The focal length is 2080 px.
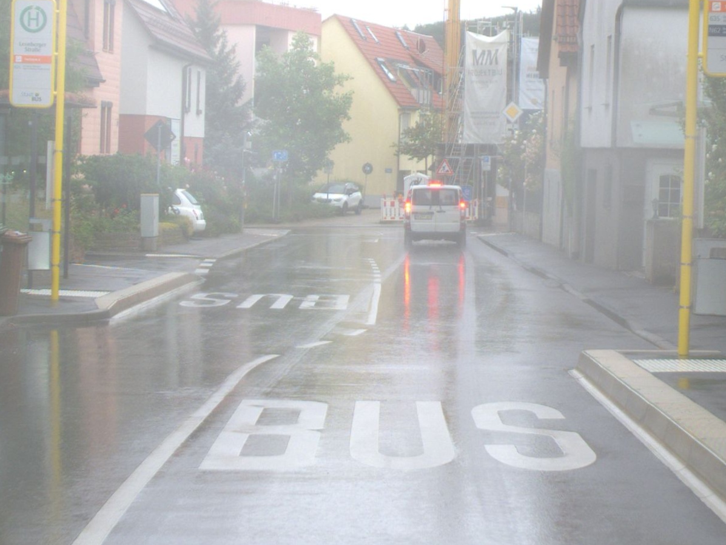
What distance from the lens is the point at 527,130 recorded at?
246ft

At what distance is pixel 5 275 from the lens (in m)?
22.5

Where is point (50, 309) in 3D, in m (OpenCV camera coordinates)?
(-3.53, 0.42, 23.44)

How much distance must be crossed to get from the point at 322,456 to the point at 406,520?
3846 millimetres

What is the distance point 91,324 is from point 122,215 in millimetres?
24095

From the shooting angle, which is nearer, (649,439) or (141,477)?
(649,439)

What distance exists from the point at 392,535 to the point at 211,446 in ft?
14.6

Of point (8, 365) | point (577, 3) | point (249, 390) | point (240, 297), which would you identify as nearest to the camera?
point (249, 390)

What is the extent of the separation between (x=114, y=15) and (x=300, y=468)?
43723 mm

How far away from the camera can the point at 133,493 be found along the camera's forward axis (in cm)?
1056

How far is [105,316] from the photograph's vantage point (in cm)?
2406

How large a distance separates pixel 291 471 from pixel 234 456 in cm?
54

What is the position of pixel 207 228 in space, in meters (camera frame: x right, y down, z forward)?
(-4.32, -1.22, 57.70)

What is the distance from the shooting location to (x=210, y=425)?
1380 centimetres

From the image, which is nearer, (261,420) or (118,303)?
(261,420)

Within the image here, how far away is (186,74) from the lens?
226 feet

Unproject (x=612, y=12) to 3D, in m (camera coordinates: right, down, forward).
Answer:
(5.35, -5.51, 44.34)

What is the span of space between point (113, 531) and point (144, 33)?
55.8 m

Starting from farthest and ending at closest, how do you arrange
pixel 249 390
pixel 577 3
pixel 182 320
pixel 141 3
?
pixel 141 3 > pixel 577 3 > pixel 182 320 > pixel 249 390

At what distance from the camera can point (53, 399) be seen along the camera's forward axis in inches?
1000

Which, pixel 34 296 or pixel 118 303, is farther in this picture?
pixel 118 303

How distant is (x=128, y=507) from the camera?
10055 millimetres

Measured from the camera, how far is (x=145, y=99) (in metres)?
64.5
